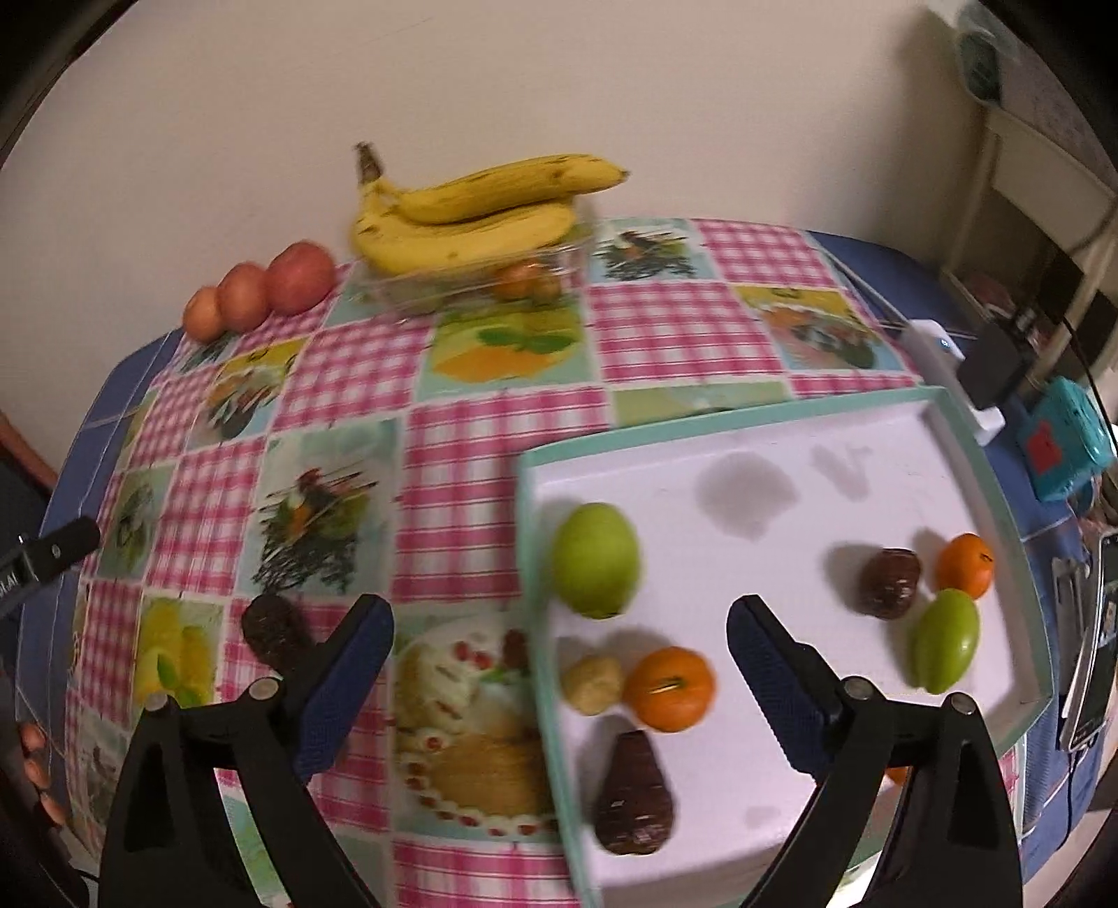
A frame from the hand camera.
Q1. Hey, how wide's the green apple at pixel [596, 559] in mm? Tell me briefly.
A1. Close to 38 mm.

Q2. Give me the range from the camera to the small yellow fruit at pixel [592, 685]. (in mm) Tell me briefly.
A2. Around 155 mm.

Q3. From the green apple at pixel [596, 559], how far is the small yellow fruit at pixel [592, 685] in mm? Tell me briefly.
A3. approx 51 mm

